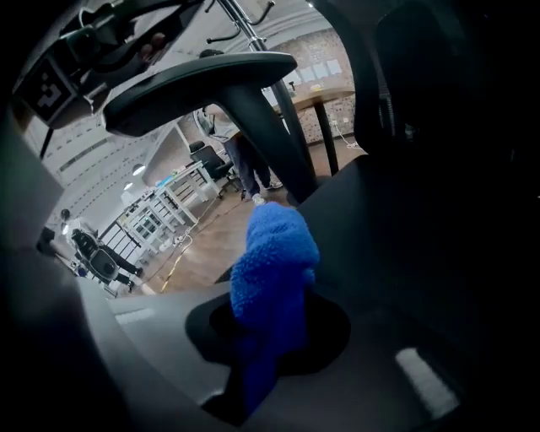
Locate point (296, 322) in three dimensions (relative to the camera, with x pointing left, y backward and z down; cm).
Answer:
(-1.5, -6.4, 6.6)

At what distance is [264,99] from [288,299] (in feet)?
0.709

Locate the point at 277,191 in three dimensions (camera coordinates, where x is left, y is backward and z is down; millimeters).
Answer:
(-60, -1481, -268)

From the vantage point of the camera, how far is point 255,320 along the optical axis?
0.062 meters

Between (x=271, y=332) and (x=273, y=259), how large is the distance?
49 millimetres

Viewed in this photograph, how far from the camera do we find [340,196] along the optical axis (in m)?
0.180

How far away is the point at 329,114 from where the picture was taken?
2.066 m

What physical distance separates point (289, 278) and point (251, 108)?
0.187 meters

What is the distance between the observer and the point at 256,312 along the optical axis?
0.062 metres

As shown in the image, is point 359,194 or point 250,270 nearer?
point 250,270

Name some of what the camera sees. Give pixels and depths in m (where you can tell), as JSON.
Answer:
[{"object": "dark seat", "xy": [439, 254]}, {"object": "cloth", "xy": [272, 283], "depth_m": 0.065}]

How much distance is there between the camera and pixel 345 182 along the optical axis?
198mm

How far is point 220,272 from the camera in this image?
2.887ft

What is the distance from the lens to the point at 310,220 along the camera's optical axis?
164 mm

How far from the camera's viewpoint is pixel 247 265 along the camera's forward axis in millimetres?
67

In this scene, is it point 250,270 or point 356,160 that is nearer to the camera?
point 250,270

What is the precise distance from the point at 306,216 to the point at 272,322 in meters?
0.134

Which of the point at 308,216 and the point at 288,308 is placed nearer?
the point at 288,308
